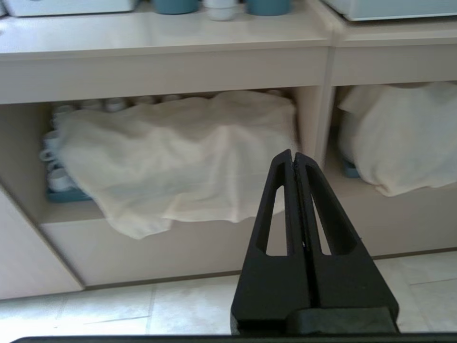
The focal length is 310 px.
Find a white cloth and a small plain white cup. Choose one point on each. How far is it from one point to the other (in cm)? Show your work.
White cloth: at (167, 160), depth ≈ 89.7 cm
Small plain white cup: at (62, 184), depth ≈ 92.7 cm
Difference across the image ≈ 33.9 cm
Depth difference = 92.7 - 89.7 = 3.0 cm
Total distance = √(difference across the image² + depth difference²) = √(33.9² + 3.0²) = 34.0 cm
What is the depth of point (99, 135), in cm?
89.6
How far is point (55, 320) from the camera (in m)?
1.08
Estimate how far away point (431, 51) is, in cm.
67.6
